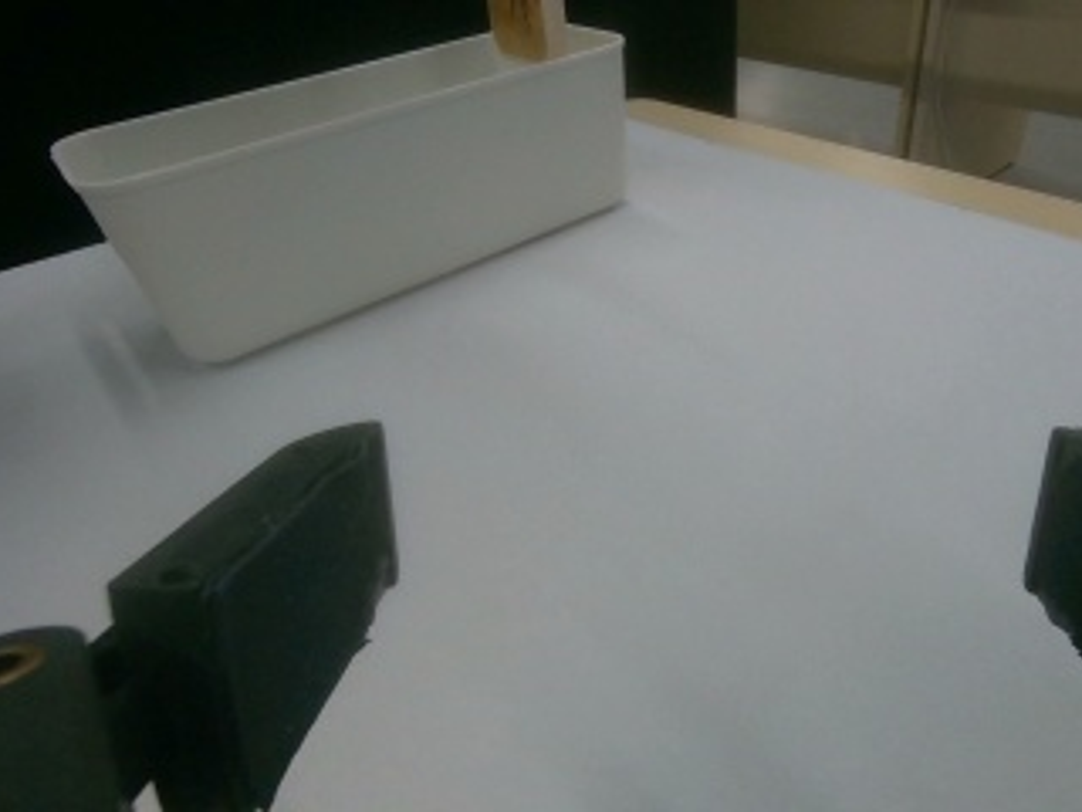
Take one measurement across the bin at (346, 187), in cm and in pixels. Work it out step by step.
Physical size: about 25.8 cm
Edges: (123, 257), (622, 96)
Apparent size = sqrt((622 - 123)^2 + (257 - 96)^2) = 524 px
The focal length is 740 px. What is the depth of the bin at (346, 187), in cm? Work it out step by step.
Distance = focal length * physical size / apparent size = 740 * 25.8 / 524 = 36.4 cm
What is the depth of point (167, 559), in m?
0.060
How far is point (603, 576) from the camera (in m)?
0.235
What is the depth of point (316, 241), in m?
0.346
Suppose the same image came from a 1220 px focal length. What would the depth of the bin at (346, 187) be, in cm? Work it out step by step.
Distance = focal length * physical size / apparent size = 1220 * 25.8 / 524 = 60.1 cm
